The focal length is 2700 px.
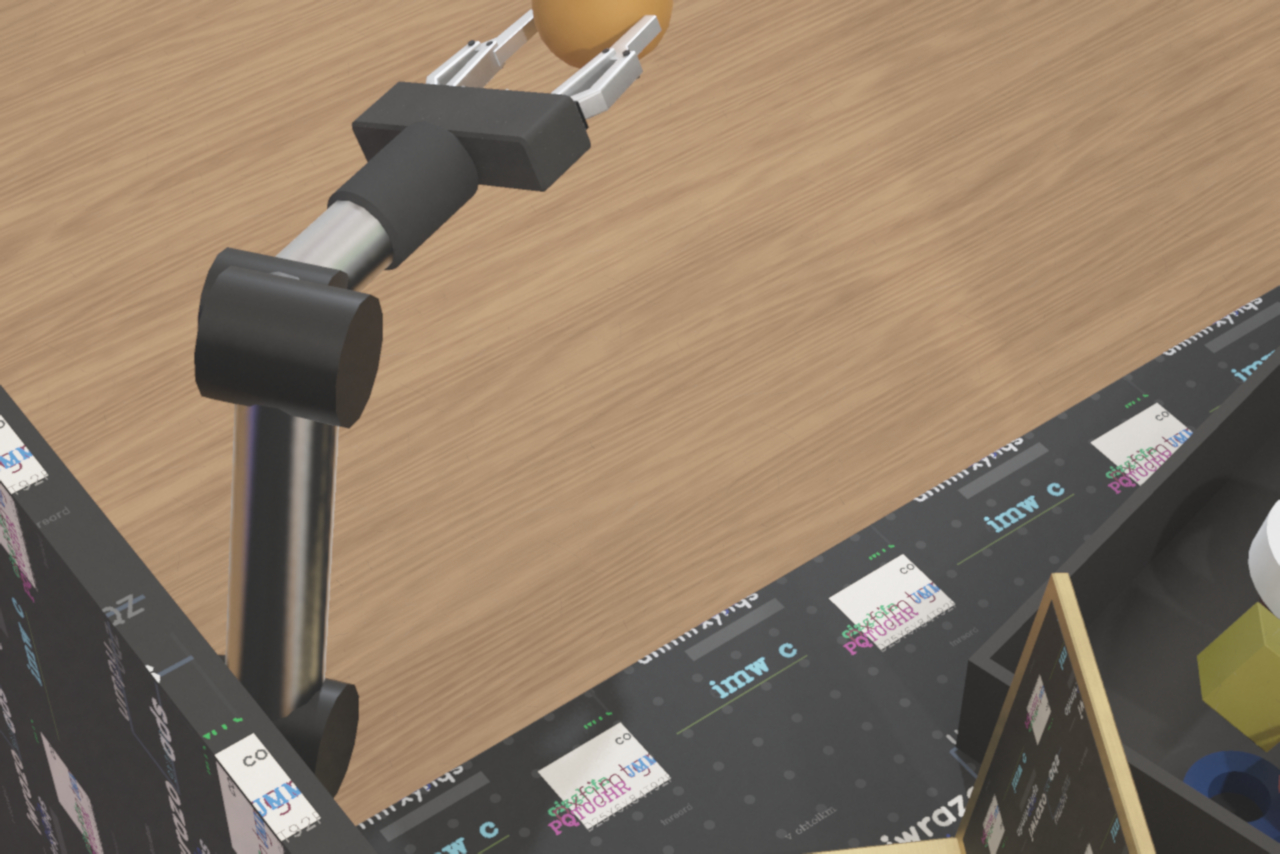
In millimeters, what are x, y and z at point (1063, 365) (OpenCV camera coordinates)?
(442, -64, 2815)

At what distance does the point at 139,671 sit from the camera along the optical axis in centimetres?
83.4

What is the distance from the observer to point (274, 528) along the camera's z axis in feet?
3.77

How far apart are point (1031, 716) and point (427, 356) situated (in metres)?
1.63

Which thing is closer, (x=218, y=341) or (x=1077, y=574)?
(x=218, y=341)

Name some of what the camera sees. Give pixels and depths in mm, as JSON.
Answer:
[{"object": "block", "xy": [1246, 676], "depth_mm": 1345}]

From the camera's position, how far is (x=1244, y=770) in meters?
1.39

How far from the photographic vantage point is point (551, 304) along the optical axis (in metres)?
2.88

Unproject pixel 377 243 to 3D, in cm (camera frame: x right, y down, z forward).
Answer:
(-13.7, -9.6, 141.2)

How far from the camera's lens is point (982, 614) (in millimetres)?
1490

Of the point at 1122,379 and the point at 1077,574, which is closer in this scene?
the point at 1077,574

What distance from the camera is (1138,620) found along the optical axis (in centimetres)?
148.2

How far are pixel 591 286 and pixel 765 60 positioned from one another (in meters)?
0.43

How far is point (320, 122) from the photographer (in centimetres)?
307.6

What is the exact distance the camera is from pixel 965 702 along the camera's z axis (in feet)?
4.58

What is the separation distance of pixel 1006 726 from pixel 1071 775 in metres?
0.09

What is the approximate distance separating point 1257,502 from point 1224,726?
0.538ft
